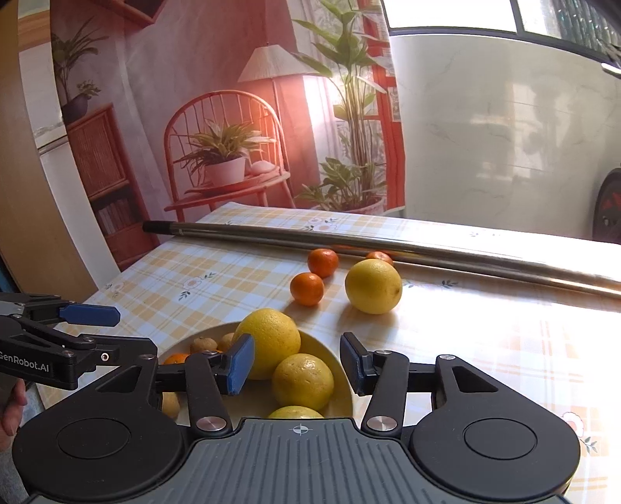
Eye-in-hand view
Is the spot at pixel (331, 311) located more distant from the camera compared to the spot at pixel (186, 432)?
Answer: Yes
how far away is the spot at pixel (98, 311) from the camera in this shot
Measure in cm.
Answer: 19.3 cm
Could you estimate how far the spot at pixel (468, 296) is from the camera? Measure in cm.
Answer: 28.0 cm
